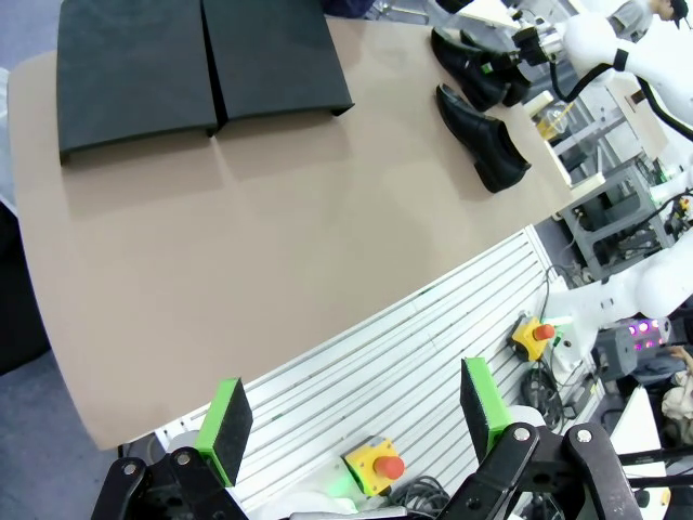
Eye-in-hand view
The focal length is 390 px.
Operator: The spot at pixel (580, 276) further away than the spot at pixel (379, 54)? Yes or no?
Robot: yes
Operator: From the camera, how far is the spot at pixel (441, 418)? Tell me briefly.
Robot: Approximately 728 mm.
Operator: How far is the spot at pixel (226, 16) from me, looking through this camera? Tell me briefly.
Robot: It's about 485 mm away.
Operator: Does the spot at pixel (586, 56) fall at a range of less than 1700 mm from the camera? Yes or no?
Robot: yes
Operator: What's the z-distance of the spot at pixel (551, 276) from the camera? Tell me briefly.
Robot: 1027 mm from the camera.
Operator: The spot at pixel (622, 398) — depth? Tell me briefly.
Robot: It's about 2239 mm away.
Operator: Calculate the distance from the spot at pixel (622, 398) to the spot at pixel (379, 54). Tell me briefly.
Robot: About 2787 mm apart.
